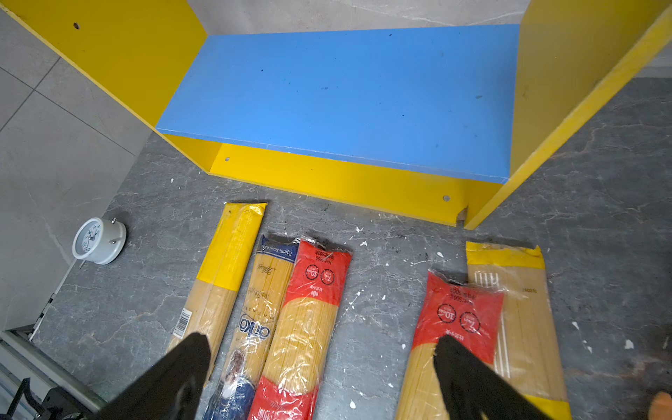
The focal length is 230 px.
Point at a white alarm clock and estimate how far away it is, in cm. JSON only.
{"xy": [99, 241], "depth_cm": 45.6}
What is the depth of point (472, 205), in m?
0.33
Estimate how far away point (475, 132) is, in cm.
24.7
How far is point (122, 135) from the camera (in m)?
0.63
